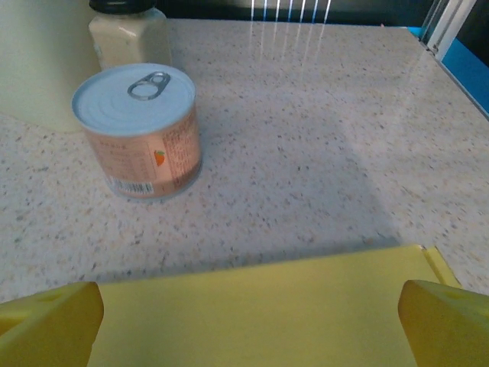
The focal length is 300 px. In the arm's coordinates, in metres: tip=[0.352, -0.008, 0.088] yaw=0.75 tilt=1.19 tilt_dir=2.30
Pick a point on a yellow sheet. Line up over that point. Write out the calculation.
Yellow sheet: at (259, 306)
Where the gripper would land: (243, 339)
Error right in the picture: about 0.007 m
Error up in the picture: about 0.014 m
Picture right, in the arm's axes = (cos(yaw), sin(yaw)) = (cos(0.75), sin(0.75)) = (0.732, 0.682)
Picture up, in the arm's axes = (-sin(yaw), cos(yaw)) = (-0.682, 0.732)
Move = error right * picture right + error up * picture up = 0.007 * (0.732, 0.682) + 0.014 * (-0.682, 0.732) = (-0.004, 0.015) m
Goal = tip + move = (0.352, -0.008) + (-0.004, 0.015) = (0.348, 0.007) m
Distance to move = sqrt((-0.004)^2 + 0.015^2) = 0.016 m
Already lined up (within 0.02 m)? 0.016 < 0.02, so yes
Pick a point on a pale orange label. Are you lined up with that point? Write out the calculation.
Pale orange label: at (136, 160)
Where the gripper would land: (243, 339)
Error right in the picture: about -0.066 m
Error up in the picture: about 0.094 m
Picture right, in the arm's axes = (cos(yaw), sin(yaw)) = (cos(0.75), sin(0.75)) = (0.732, 0.682)
Picture up, in the arm's axes = (-sin(yaw), cos(yaw)) = (-0.682, 0.732)
Move = error right * picture right + error up * picture up = -0.066 * (0.732, 0.682) + 0.094 * (-0.682, 0.732) = (-0.112, 0.024) m
Goal = tip + move = (0.352, -0.008) + (-0.112, 0.024) = (0.240, 0.016) m
Distance to move = sqrt((-0.112)^2 + 0.024^2) = 0.115 m
Lined up (within 0.02 m)? 0.115 >= 0.02, so no
